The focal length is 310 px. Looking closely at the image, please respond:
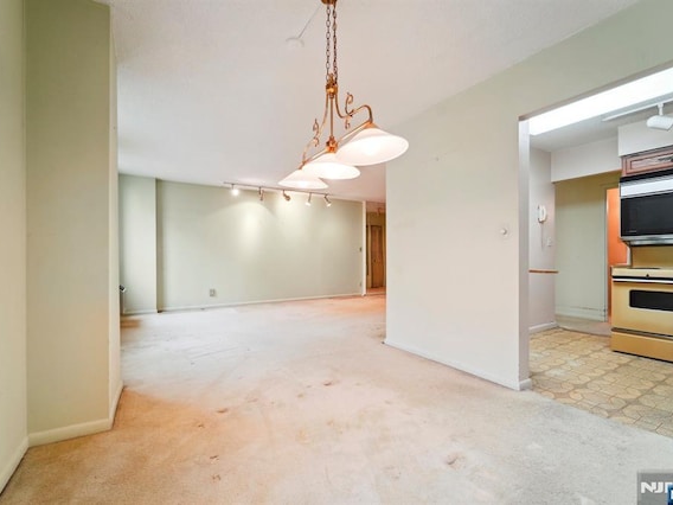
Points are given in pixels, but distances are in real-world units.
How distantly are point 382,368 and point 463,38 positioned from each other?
2957mm

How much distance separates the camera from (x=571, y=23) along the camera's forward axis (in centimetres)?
221

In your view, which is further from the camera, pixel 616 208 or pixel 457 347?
pixel 616 208

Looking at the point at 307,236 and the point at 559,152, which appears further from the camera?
the point at 307,236

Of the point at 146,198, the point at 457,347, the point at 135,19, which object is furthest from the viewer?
the point at 146,198

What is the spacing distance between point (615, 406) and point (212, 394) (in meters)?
3.17

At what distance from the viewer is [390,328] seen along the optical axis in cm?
407

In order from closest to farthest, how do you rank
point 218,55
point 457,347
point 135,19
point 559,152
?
point 135,19, point 218,55, point 457,347, point 559,152

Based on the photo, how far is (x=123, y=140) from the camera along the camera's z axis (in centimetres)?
432

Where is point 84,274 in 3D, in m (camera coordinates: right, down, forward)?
(-1.65, 0.14, 2.03)

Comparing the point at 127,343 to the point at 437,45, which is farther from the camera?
the point at 127,343

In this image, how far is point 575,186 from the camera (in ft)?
19.0

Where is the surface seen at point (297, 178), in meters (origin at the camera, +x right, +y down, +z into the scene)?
(-0.33, -0.62, 2.64)

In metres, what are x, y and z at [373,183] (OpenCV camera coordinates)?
(0.81, -1.50, 6.79)

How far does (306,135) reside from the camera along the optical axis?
4316 millimetres

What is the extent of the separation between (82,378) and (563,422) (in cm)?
324

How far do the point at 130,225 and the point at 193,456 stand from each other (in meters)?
5.67

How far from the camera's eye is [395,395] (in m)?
2.59

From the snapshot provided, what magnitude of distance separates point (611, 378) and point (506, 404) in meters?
1.32

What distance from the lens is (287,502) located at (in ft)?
4.78

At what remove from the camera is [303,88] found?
10.0 feet

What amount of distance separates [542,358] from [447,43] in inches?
131

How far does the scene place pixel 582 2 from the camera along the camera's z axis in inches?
80.1
